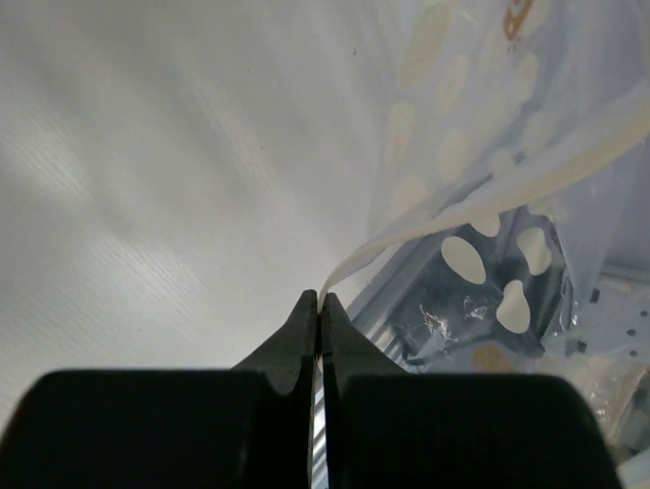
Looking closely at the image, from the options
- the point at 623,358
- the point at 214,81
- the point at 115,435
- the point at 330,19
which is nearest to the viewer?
the point at 115,435

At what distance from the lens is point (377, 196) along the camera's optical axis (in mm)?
376

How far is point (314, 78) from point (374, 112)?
70 mm

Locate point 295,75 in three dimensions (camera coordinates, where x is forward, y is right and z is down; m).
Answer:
(0.294, -0.022, -0.125)

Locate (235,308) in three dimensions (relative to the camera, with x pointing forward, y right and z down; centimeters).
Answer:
(30.1, -6.7, 4.8)

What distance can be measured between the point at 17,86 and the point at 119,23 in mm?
62

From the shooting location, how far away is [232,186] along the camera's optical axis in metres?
0.280

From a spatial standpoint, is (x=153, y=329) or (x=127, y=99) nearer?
(x=127, y=99)

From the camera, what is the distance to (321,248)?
0.345 metres

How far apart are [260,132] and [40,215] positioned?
14.4 centimetres

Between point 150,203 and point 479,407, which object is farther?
point 150,203

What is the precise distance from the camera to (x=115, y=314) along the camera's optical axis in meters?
0.246

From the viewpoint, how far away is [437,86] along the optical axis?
1.283ft

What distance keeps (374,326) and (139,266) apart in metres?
0.244

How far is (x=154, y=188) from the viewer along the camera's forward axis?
246 millimetres

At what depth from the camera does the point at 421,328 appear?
1.487 feet

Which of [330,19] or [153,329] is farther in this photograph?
[330,19]

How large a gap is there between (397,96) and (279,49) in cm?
13.0

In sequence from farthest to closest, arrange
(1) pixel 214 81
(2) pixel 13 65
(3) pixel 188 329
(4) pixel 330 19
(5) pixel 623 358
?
(5) pixel 623 358, (4) pixel 330 19, (3) pixel 188 329, (1) pixel 214 81, (2) pixel 13 65

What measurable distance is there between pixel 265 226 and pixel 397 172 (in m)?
0.151

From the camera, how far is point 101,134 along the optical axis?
22.2cm

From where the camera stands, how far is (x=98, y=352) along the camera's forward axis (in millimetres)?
243

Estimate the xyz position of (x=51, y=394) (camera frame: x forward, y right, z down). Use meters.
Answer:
(0.032, -0.022, 0.012)
